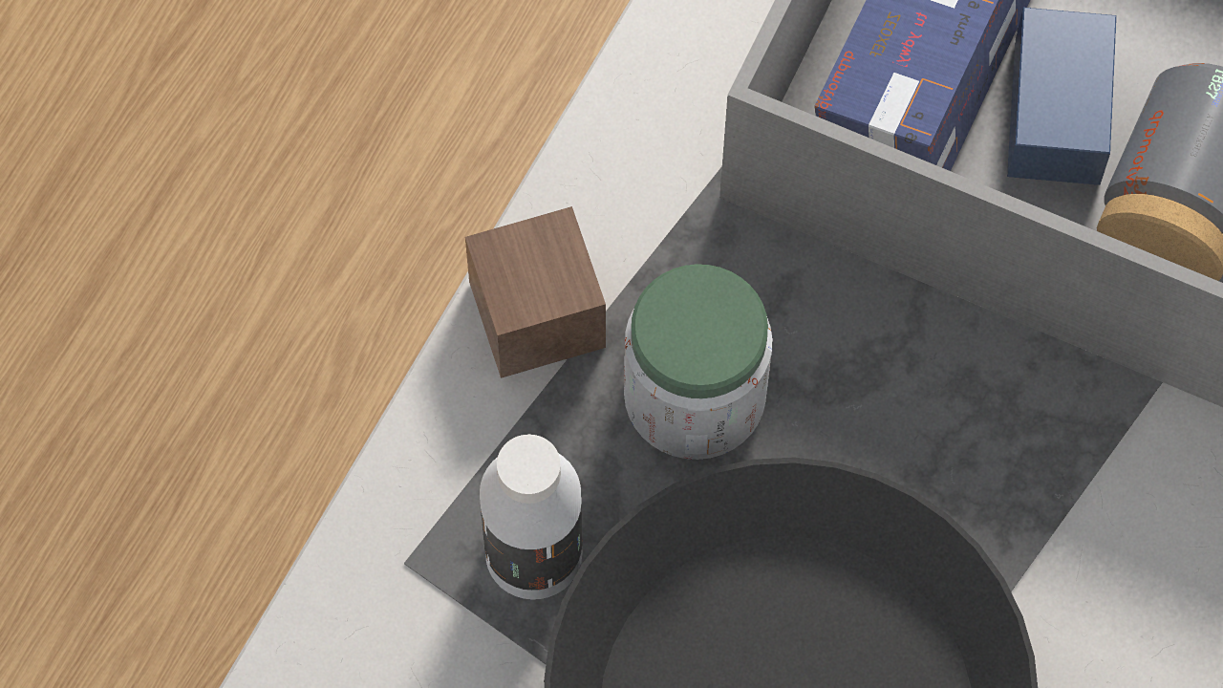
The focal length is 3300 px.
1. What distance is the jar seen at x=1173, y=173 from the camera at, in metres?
1.67 metres
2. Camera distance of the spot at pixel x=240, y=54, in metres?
2.71 metres
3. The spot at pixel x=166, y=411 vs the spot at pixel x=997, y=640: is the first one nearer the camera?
no
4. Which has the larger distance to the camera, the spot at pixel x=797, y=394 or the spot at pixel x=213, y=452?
the spot at pixel x=213, y=452
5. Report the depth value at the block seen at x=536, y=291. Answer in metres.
1.67 metres
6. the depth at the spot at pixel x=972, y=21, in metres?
1.70 metres
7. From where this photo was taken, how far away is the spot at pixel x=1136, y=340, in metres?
1.68 metres
